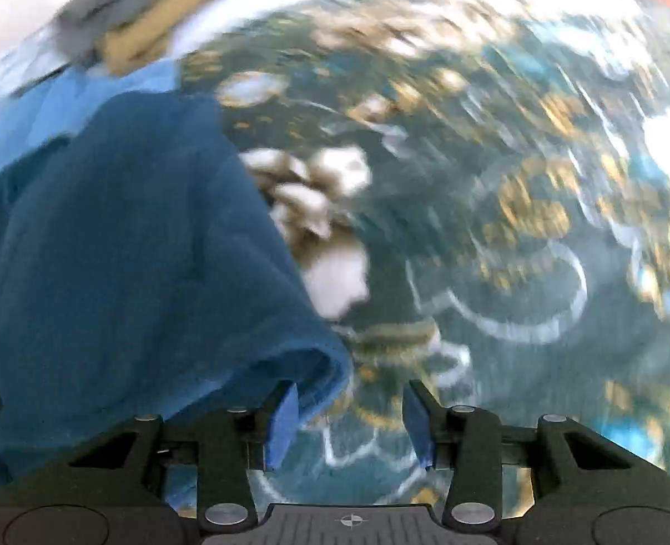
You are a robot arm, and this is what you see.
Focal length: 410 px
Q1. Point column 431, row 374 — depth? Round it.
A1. Depth: 0.18 meters.

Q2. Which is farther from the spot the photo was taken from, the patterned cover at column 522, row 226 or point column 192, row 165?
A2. The farther one is point column 192, row 165.

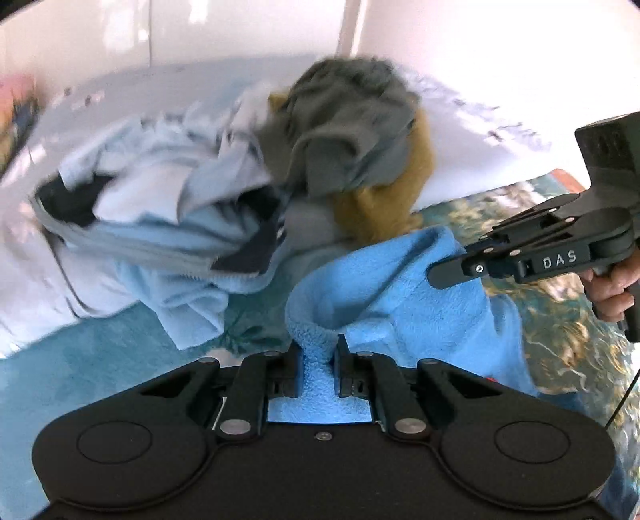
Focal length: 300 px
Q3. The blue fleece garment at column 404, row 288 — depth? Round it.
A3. Depth: 0.19 meters.

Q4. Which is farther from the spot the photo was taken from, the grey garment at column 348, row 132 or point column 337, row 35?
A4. The farther one is point column 337, row 35.

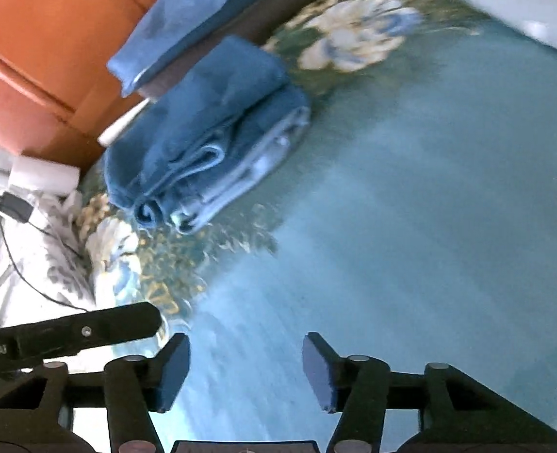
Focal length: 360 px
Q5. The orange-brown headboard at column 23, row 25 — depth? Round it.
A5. Depth: 0.50 meters.

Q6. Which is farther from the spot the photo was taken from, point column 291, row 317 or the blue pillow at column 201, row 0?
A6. The farther one is the blue pillow at column 201, row 0.

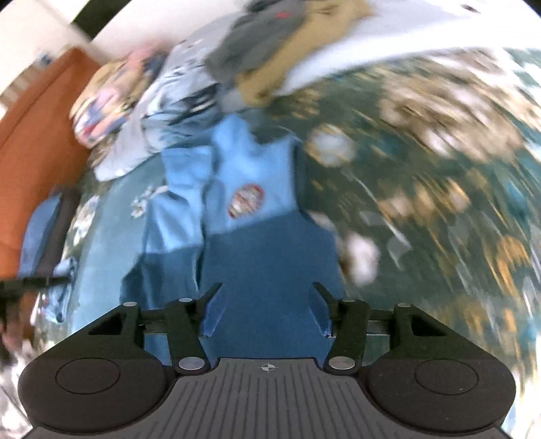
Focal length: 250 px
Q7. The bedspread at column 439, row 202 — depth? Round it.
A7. Depth: 0.23 meters.

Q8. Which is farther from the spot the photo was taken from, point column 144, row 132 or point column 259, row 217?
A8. The farther one is point column 144, row 132.

